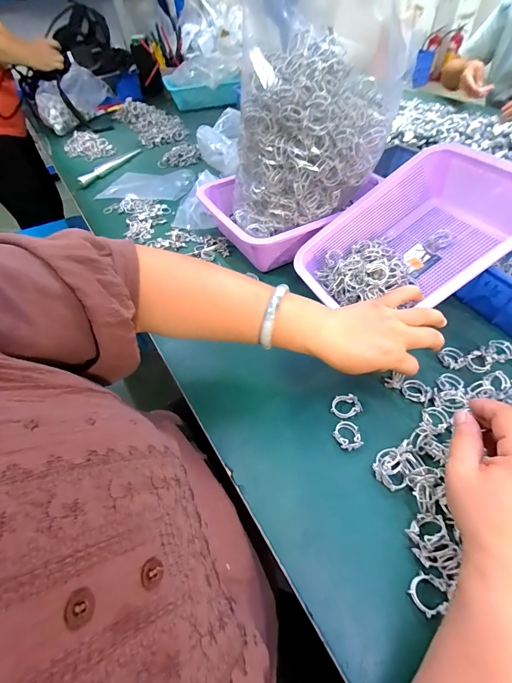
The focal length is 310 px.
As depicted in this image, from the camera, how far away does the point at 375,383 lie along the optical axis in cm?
37.2

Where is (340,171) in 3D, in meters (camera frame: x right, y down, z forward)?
(0.113, -0.227, 0.413)

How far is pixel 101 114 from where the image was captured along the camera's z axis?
100.4cm

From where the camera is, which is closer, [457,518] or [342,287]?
[457,518]

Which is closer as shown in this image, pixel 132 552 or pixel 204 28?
pixel 132 552

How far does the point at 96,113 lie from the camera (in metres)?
1.01

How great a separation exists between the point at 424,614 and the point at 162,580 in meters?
0.21

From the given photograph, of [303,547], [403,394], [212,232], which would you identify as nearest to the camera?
[303,547]

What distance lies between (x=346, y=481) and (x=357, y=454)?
3.1 centimetres

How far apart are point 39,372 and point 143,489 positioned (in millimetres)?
97

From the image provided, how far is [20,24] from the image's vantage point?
5.234 ft

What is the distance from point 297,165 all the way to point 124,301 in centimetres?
28.7

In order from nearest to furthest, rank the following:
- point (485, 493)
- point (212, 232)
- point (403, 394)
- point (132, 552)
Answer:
point (132, 552)
point (485, 493)
point (403, 394)
point (212, 232)

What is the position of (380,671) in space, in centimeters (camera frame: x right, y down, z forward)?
(8.9, 23.6, 22.2)

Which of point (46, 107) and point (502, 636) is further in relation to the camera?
point (46, 107)

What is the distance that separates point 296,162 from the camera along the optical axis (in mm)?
386

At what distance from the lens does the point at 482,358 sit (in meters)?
0.38

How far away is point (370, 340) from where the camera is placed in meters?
0.29

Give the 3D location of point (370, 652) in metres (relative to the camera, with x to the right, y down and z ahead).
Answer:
(0.085, 0.229, 0.229)

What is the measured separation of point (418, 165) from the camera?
430 mm

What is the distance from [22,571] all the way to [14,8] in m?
2.47

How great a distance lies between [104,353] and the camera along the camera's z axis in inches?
9.71

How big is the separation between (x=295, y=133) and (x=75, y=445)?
1.284ft
